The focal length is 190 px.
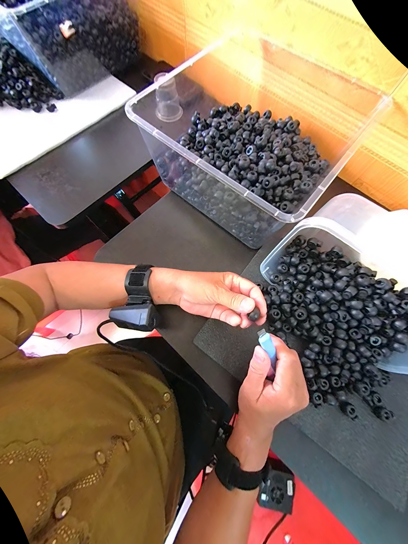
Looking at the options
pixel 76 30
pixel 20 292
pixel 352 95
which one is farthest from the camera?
pixel 76 30

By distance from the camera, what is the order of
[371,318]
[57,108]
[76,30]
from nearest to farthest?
[371,318] → [76,30] → [57,108]

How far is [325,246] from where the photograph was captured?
311mm

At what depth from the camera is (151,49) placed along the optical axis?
506mm

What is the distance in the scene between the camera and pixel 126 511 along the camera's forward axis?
0.203 m

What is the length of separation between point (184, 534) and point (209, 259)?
1.255ft

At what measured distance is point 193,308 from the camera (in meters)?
0.280

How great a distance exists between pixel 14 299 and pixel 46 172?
0.326 m

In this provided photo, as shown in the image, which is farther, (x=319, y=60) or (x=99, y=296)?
(x=319, y=60)

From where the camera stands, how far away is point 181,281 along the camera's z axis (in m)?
0.266

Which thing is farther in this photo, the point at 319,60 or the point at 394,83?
the point at 319,60

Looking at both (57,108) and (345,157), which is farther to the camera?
(57,108)

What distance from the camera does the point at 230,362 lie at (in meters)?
0.298

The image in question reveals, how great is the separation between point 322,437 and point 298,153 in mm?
453

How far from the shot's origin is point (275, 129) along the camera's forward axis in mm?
381

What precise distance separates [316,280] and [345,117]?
0.996 ft

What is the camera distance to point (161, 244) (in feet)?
1.205

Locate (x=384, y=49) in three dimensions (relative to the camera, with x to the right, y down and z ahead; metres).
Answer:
(0.257, -0.317, 0.275)

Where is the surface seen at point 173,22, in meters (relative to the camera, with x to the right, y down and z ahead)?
(-0.072, -0.581, 0.449)

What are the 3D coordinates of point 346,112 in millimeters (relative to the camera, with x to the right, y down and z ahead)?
(253, -282, 341)

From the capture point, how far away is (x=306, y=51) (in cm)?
32.7

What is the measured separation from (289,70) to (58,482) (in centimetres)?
66.4

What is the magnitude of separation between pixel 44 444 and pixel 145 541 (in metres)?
0.153
